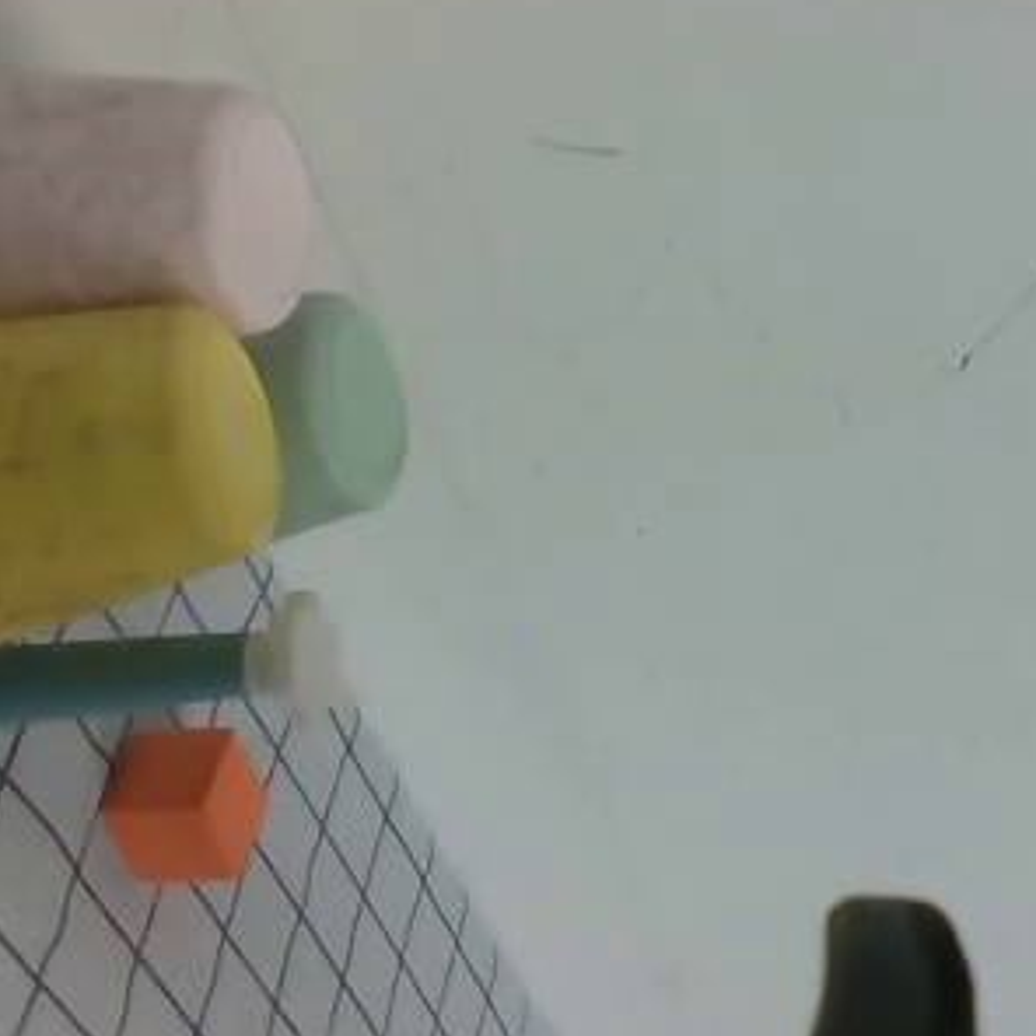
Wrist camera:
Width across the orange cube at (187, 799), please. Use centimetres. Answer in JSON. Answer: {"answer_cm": 5.5}
